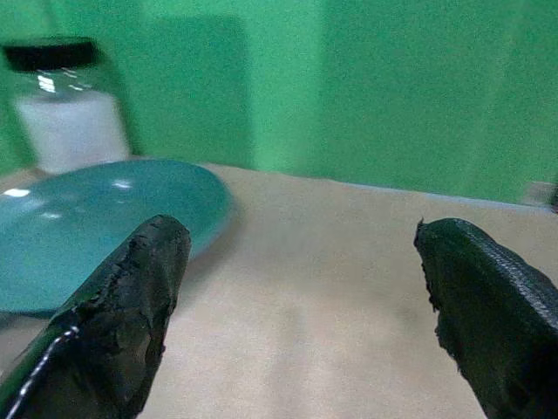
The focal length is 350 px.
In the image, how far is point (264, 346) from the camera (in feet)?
0.783

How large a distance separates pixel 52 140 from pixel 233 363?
1.186ft

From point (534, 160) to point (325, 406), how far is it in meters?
0.325

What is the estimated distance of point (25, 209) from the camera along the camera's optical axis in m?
0.334

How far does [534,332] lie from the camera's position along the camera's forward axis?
0.194ft

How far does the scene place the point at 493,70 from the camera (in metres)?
0.337

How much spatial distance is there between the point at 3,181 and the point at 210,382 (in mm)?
375

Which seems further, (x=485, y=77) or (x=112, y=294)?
(x=485, y=77)

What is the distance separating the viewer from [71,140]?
16.88 inches

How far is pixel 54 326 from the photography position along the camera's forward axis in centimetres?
5.7

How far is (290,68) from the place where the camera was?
1.337ft

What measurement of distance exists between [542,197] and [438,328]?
0.374 meters

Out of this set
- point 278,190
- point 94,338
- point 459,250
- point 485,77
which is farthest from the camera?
point 278,190

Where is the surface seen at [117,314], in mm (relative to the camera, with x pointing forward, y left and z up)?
(63, 29, -19)

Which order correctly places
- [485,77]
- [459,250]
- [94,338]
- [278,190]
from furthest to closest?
1. [278,190]
2. [485,77]
3. [459,250]
4. [94,338]

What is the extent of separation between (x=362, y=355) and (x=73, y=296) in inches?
8.27

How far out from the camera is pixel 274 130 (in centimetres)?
44.9

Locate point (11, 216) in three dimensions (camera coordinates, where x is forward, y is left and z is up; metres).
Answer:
(0.322, 0.245, -0.010)

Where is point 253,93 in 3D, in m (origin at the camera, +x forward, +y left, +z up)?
(0.439, 0.032, 0.138)

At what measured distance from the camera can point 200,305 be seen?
269mm

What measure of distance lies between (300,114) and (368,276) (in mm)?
219

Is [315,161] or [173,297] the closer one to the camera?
[173,297]
